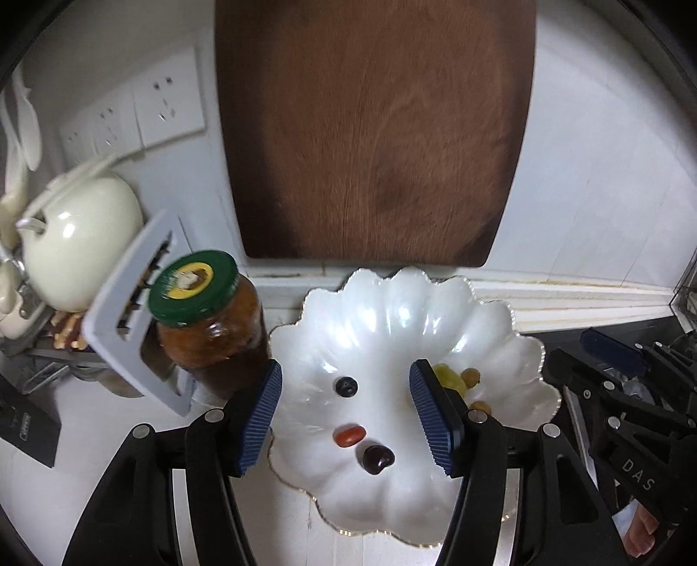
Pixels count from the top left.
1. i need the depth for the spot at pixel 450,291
12 in
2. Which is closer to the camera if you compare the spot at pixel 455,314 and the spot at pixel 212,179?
the spot at pixel 212,179
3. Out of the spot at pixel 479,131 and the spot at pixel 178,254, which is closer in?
the spot at pixel 479,131
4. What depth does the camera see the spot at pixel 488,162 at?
8 in
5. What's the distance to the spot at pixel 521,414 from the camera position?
8 in
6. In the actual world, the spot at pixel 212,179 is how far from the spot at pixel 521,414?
16 in
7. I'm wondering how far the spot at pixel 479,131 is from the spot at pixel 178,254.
13 in
